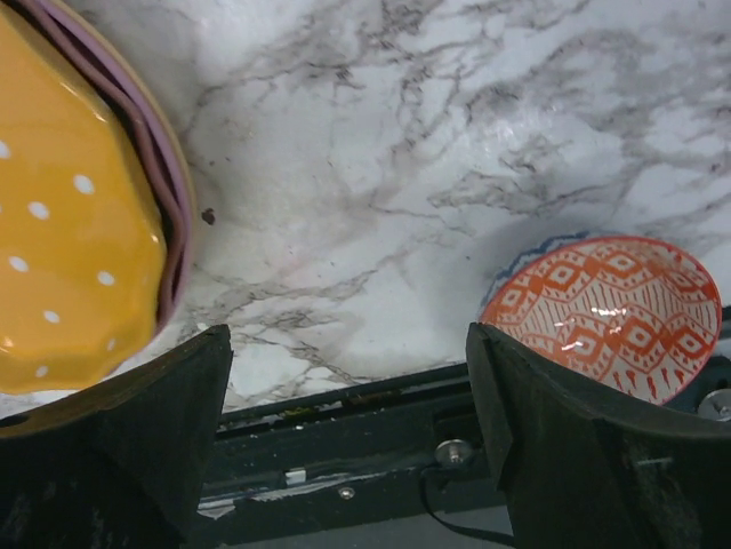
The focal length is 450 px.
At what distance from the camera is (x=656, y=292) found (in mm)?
230

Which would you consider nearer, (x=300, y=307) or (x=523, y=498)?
(x=523, y=498)

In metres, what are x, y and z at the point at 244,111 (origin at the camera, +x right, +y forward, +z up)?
(-0.061, 0.220, 0.082)

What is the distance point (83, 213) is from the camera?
7.43 inches

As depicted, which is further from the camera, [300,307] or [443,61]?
[300,307]

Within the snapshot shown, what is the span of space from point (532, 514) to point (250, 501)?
12.80 inches

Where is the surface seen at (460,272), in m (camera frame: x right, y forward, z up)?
(0.054, 0.263, 0.003)

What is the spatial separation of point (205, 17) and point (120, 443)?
0.625ft

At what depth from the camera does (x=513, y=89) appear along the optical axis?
0.701 feet

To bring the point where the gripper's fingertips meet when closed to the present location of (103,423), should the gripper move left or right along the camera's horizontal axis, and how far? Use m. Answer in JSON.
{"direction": "left", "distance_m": 0.042}

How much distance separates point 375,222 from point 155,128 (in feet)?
0.380

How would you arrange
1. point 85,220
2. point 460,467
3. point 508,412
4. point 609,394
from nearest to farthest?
1. point 609,394
2. point 508,412
3. point 85,220
4. point 460,467

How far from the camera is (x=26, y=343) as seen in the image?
231mm

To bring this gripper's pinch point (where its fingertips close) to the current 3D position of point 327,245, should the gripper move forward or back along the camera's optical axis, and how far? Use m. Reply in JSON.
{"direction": "forward", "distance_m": 0.106}

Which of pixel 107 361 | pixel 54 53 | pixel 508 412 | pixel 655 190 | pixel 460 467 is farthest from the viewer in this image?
pixel 460 467

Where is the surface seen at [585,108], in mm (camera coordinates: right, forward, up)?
(106, 217, 83)

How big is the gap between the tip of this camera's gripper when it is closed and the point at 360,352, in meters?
0.147

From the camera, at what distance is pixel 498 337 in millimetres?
129

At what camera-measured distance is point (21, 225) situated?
0.195m

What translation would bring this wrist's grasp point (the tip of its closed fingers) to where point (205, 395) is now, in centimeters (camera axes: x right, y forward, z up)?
(-4.0, -2.4, -1.4)

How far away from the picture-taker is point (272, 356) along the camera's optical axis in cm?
29.5

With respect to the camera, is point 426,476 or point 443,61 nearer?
point 443,61

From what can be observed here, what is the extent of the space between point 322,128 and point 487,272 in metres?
0.123

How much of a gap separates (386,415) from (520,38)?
245 mm

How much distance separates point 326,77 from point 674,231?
0.680 feet

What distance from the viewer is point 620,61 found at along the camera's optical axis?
0.207m

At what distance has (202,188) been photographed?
0.784 feet
